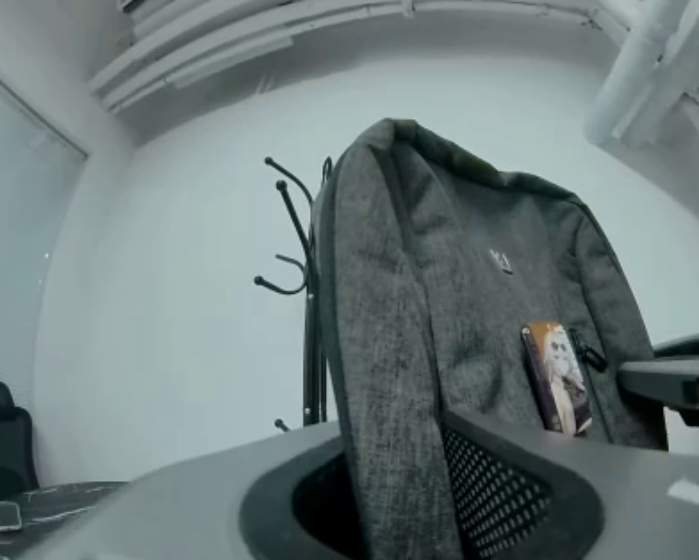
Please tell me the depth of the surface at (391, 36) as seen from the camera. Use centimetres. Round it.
139 cm.
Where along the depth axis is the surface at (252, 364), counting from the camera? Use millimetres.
908 mm.
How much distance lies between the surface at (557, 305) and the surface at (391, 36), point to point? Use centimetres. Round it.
201 cm.
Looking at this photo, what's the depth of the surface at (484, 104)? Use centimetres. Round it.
101 cm.
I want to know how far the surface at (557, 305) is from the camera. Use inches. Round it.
7 in.
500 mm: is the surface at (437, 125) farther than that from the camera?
Yep.
